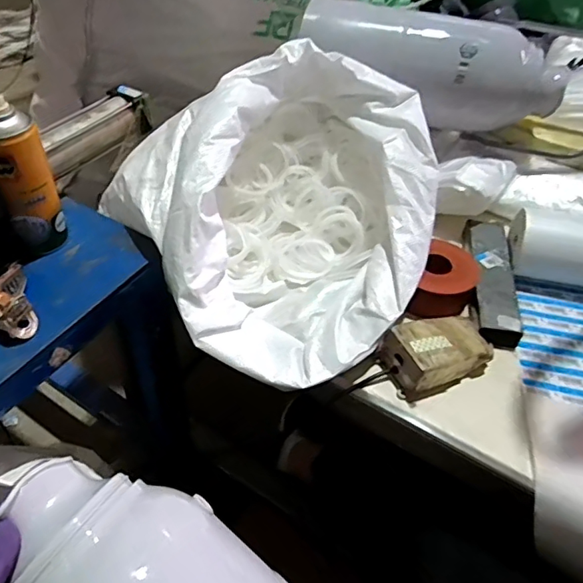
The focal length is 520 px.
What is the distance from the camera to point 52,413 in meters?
1.190

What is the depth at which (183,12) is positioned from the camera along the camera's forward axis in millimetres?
812

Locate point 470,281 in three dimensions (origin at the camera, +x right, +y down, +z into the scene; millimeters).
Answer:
(211, -12, 663)

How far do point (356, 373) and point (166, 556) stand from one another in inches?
13.06

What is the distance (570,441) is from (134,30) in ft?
2.704

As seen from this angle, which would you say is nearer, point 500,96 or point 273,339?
point 273,339

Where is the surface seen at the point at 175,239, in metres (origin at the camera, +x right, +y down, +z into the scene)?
(-0.125, -0.056, 0.546)

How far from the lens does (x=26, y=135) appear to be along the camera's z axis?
1.718ft

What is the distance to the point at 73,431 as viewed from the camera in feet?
3.862

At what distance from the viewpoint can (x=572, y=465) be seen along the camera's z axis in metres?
0.530

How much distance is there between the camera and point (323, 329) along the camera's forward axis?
0.586m

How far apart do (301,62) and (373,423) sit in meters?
0.439

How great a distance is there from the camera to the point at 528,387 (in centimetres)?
60.2

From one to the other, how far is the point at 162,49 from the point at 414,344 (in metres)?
0.636

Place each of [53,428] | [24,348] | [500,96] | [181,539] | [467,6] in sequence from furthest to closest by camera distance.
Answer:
[467,6] > [53,428] > [500,96] > [24,348] > [181,539]

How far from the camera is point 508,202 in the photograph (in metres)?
0.790

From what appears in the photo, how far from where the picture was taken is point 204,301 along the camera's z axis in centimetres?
55.8

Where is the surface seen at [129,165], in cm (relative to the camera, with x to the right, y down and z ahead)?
(-20.7, -16.0, 64.2)

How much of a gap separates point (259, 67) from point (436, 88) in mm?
276

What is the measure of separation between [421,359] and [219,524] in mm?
285

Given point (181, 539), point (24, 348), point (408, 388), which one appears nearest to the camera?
point (181, 539)

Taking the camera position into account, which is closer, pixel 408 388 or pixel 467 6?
pixel 408 388

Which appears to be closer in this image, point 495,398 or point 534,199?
point 495,398
